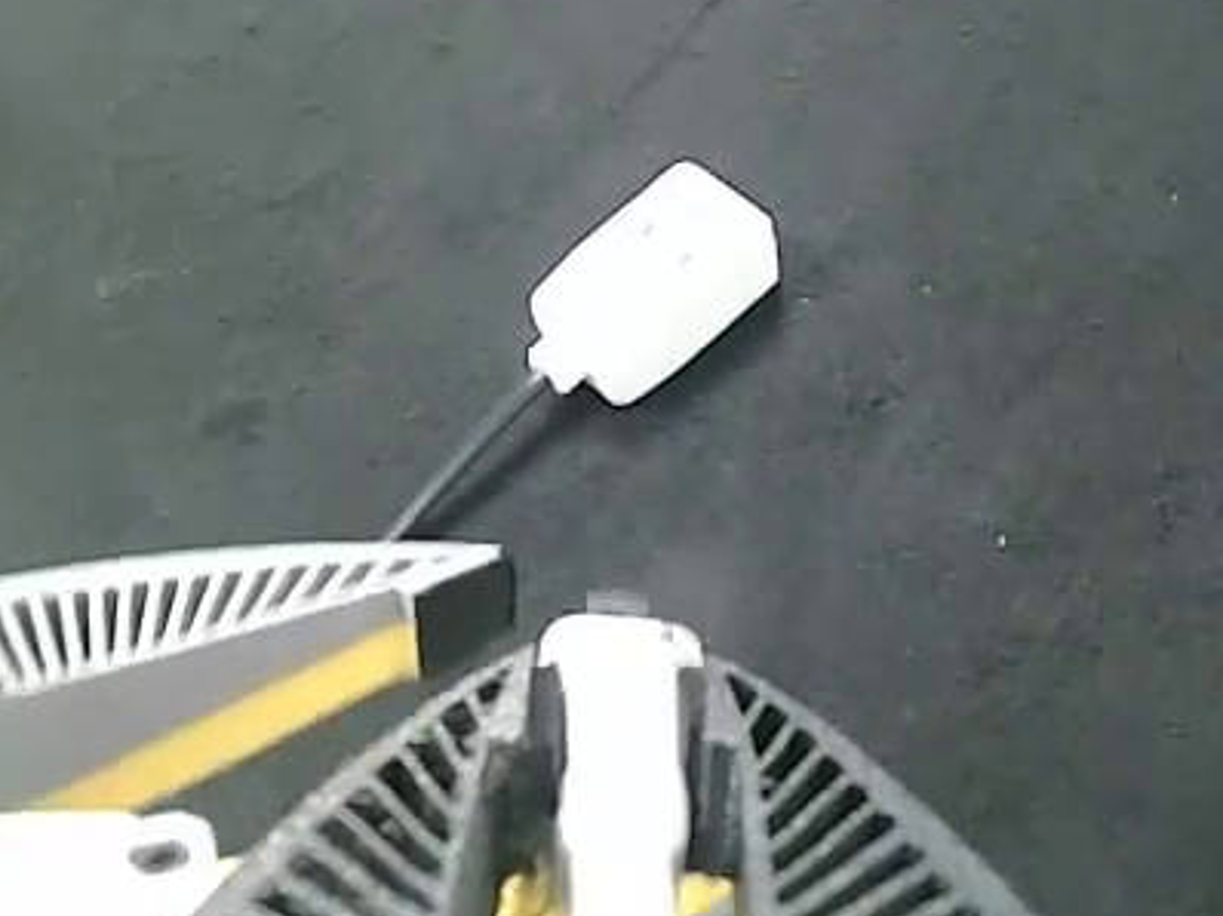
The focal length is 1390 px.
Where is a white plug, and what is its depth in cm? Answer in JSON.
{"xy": [671, 268], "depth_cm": 28.6}
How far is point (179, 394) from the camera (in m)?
0.314
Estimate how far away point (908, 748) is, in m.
0.251
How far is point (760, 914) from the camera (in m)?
0.099
